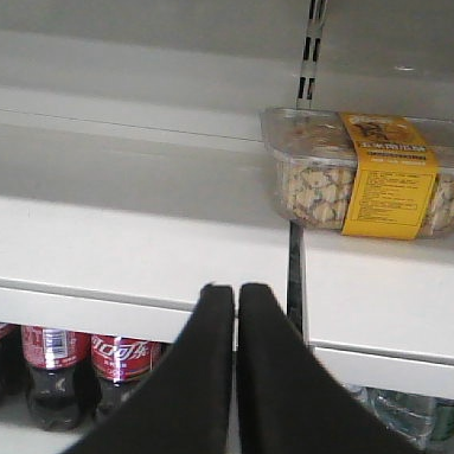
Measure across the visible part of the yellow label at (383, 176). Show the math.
Actual span ~ 7.1 cm
Edges: (356, 176), (435, 176)
Apparent span = 435 - 356 = 79 px
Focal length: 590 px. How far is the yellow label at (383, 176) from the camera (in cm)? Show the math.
Distance = focal length * actual span / apparent span = 590 * 7.1 / 79 = 53.0 cm
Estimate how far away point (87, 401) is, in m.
0.702
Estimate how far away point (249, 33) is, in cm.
71.9
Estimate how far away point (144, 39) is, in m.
0.739
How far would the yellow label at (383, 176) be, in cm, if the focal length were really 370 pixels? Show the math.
Distance = focal length * actual span / apparent span = 370 * 7.1 / 79 = 33.3 cm
